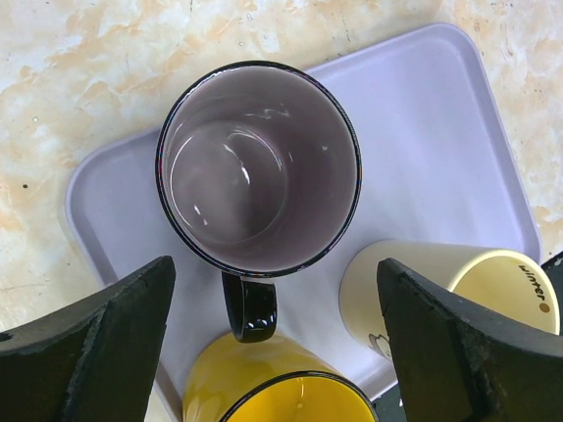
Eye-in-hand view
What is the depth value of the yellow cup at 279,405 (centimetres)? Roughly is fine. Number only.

24

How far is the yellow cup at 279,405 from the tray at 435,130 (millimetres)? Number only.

225

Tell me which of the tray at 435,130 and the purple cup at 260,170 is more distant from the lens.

tray

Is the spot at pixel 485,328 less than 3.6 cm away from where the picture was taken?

no

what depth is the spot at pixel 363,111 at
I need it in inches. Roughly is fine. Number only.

11

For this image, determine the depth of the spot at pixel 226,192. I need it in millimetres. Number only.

233

